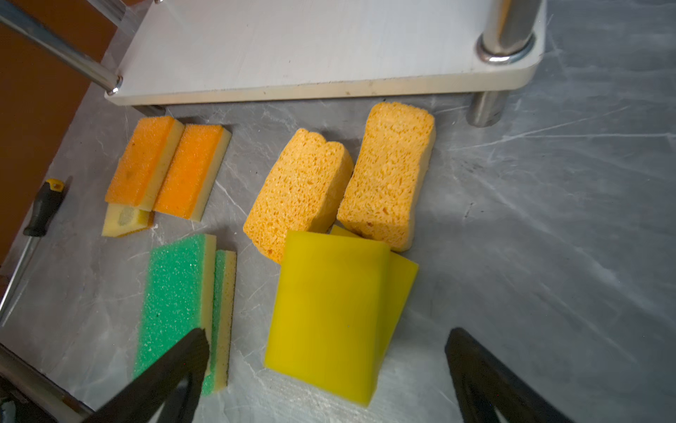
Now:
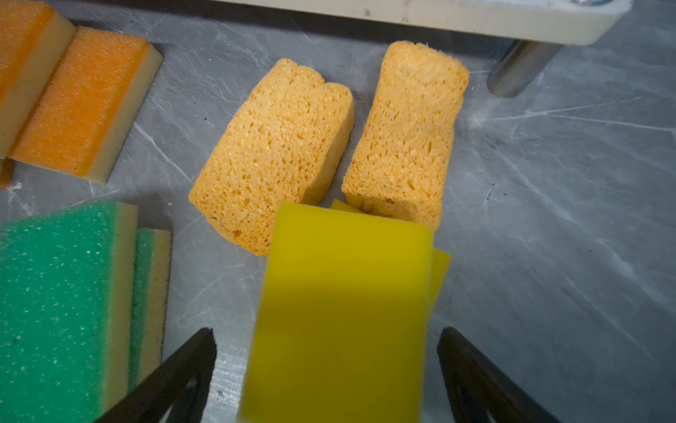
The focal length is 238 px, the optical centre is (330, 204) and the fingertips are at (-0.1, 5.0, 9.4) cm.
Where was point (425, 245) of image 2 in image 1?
[380, 255]
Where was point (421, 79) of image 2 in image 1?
[396, 129]
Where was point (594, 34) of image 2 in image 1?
[519, 81]
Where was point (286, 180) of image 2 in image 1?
[300, 214]
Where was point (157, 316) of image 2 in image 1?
[228, 308]
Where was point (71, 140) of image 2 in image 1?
[182, 196]
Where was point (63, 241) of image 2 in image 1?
[179, 258]
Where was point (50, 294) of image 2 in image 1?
[172, 290]
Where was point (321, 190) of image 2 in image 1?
[328, 218]
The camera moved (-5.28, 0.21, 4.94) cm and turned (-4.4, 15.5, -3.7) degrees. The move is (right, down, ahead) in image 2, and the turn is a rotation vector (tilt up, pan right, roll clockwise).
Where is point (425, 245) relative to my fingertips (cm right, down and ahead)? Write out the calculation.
Same point in image 1: (380, 255)
Lens distortion: small
Corrected for the turn = (380, 255) rotated by (4.4, -15.5, 3.7) degrees = (312, 236)
Shift in x = 312 - 425 = -113 px
Pixels from centre = 312 - 330 = -18 px
Depth = (focal length × move right - pixels from centre × move ahead) / shift = (238 × (-5.28) - (-18) × 4.94) / (-113) = (-1256.64 - (-88.92)) / (-113) = -1167.72 / (-113) = 10.3 cm
Right of the camera = (x - centre x) × depth / focal length = (425 - 330) × 10.3 / 238 = 4.1 cm
Down from the camera = (y - centre y) × depth / focal length = (245 - 204) × 10.3 / 238 = 1.8 cm
Offset = (right, down, depth) - fingertips = (4.1, 1.8, 10.3) - (-0.1, 5.0, 9.4) = (4.2, -3.2, 0.9) cm
Would the fingertips close on that exact spot? no
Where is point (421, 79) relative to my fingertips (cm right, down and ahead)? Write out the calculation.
Same point in image 1: (396, 129)
Lens distortion: small
Corrected for the turn = (396, 129) rotated by (4.4, -15.5, 3.7) degrees = (336, 114)
Shift in x = 336 - 421 = -85 px
Pixels from centre = 336 - 330 = 6 px
Depth = (focal length × move right - pixels from centre × move ahead) / shift = (238 × (-5.28) - 6 × 4.94) / (-85) = (-1256.64 - 29.64) / (-85) = -1286.28 / (-85) = 15.1 cm
Right of the camera ≈ 5.9 cm
Down from the camera ≈ -7.5 cm
Offset = (right, down, depth) - fingertips = (5.9, -7.5, 15.1) - (-0.1, 5.0, 9.4) = (6.0, -12.5, 5.7) cm
Would the fingertips close on that exact spot? no
